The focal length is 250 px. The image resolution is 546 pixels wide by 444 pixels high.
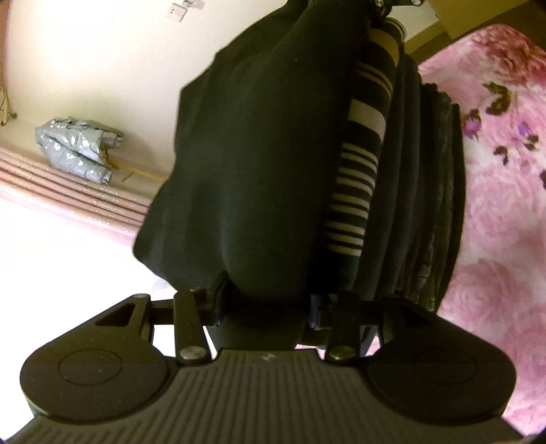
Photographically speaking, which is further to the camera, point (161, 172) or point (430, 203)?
point (161, 172)

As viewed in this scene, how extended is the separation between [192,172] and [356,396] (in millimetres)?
207

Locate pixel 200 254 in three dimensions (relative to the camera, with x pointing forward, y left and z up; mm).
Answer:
(186, 53, -25)

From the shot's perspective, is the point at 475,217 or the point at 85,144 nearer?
the point at 475,217

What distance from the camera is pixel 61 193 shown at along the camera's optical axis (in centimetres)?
127.9

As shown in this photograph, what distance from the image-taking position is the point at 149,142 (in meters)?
1.68

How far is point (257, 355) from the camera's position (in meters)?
0.06

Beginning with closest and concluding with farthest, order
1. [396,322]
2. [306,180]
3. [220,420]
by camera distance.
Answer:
[220,420] < [396,322] < [306,180]

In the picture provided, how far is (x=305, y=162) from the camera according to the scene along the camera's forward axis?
0.12 m

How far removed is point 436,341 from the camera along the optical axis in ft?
0.19

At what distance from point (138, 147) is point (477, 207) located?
203.7 centimetres

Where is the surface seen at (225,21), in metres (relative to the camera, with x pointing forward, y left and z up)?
(0.931, 0.221, 0.973)

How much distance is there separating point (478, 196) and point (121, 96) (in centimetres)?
178.8

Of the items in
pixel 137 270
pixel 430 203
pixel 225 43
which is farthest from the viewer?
pixel 137 270

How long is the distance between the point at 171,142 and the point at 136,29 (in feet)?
3.00

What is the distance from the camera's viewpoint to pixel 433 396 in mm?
39

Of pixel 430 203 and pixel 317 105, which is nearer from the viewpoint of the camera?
pixel 317 105

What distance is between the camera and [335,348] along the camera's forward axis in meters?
0.06

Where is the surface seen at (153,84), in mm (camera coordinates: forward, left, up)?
(1237, 704, 824)

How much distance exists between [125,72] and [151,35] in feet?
1.01

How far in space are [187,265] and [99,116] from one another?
5.995 feet

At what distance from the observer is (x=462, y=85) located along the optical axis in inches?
10.87

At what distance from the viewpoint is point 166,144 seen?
1.72 meters
